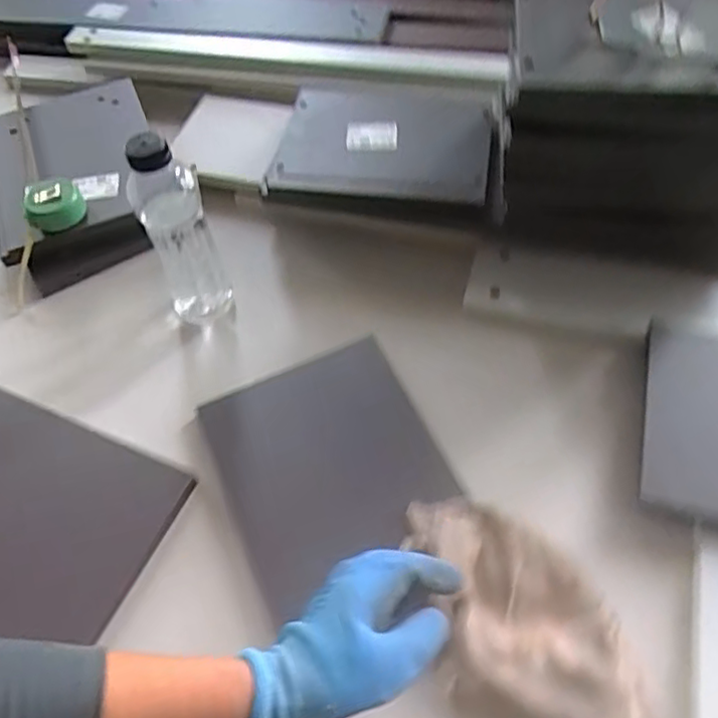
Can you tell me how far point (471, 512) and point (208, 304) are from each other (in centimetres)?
38.3

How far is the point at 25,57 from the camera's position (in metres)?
1.09

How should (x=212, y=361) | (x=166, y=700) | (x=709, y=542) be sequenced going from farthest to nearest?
1. (x=212, y=361)
2. (x=709, y=542)
3. (x=166, y=700)

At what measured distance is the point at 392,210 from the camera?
2.646 ft

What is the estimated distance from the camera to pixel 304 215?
0.82m

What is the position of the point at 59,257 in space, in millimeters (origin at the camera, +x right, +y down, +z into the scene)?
(-365, -123, 801)

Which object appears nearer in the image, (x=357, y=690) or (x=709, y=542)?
(x=357, y=690)

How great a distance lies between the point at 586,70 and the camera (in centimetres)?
60.4

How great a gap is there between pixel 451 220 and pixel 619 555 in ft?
1.37

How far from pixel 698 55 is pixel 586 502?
0.42 metres

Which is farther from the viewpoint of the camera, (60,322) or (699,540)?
(60,322)

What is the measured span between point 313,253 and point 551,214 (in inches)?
11.67

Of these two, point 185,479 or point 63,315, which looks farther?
point 63,315

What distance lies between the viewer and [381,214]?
0.81 m

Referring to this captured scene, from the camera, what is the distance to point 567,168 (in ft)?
2.27

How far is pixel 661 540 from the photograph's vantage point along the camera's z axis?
0.59 meters

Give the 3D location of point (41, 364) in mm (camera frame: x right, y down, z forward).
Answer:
(-361, 6, 747)

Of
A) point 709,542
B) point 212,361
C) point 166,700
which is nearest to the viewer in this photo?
point 166,700

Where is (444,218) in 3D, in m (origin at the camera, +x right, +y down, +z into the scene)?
(0.104, -0.169, 0.792)

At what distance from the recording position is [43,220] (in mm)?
771

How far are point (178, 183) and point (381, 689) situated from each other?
0.48m

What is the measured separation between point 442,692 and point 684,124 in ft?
1.88

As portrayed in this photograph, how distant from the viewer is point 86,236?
0.80m
